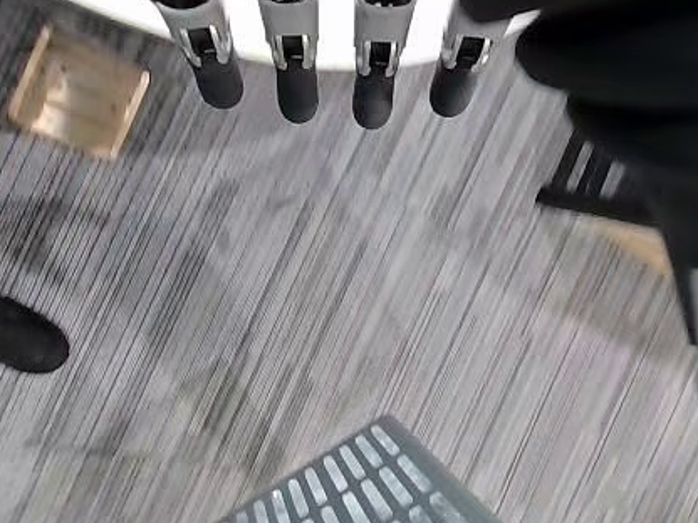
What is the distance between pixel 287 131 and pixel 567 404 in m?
0.720

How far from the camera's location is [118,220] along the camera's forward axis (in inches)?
25.63

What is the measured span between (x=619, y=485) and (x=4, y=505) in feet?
3.552

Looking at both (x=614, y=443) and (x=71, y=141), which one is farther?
(x=614, y=443)

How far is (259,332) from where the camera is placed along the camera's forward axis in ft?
2.471

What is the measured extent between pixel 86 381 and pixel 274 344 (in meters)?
0.251

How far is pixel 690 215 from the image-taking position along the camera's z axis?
0.241ft

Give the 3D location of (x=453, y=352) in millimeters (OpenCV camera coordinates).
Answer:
(176, 152, 858)

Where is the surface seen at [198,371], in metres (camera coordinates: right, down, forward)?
(-0.215, 0.156, 0.734)

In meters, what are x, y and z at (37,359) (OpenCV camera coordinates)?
(-0.379, 0.118, 0.628)

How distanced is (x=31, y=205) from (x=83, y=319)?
0.155 m

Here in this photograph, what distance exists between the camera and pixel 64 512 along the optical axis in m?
0.700

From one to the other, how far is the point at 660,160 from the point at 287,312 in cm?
70.9

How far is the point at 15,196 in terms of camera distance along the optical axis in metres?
0.605

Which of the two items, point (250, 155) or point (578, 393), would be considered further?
point (578, 393)

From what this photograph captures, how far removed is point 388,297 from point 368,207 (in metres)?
0.149

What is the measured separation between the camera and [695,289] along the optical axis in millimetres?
83

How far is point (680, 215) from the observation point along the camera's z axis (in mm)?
75

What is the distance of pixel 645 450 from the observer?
1.077 meters

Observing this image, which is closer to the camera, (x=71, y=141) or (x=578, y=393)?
(x=71, y=141)

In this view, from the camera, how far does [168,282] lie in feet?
2.269
